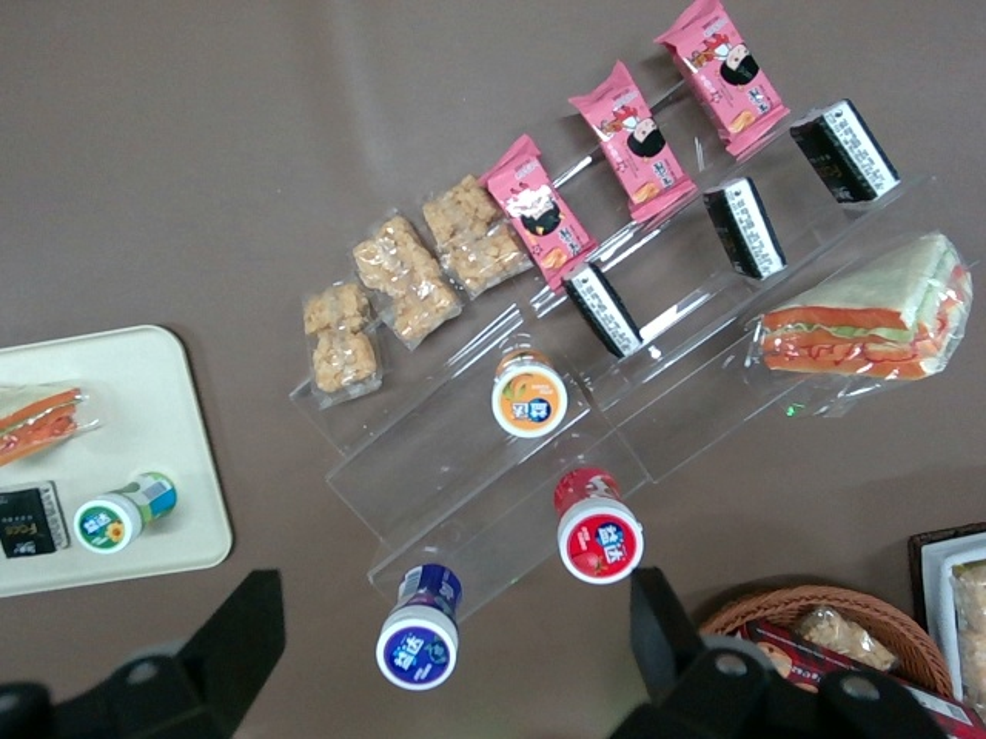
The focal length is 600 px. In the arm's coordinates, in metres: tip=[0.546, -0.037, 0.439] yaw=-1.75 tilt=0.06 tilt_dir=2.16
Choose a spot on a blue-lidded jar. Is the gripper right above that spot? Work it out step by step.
Blue-lidded jar: pixel (419, 635)
Where the gripper would land: (504, 377)
Error right in the image ≈ -0.059 m
Error up in the image ≈ -0.163 m
Image right, in the arm's axes = (cos(yaw), sin(yaw)) = (cos(-1.75), sin(-1.75)) = (-0.178, -0.984)
Image up, in the arm's axes = (-sin(yaw), cos(yaw)) = (0.984, -0.178)
Move = error right × image right + error up × image up = -0.059 × (-0.178, -0.984) + (-0.163) × (0.984, -0.178) = (-0.150, 0.087) m
Target = tip + move = (0.546, -0.037) + (-0.150, 0.087) = (0.396, 0.050) m
Length of the move = √((-0.150)² + 0.087²) = 0.173 m
Lined up (within 0.02 m)? 0.173 ≥ 0.02, so no
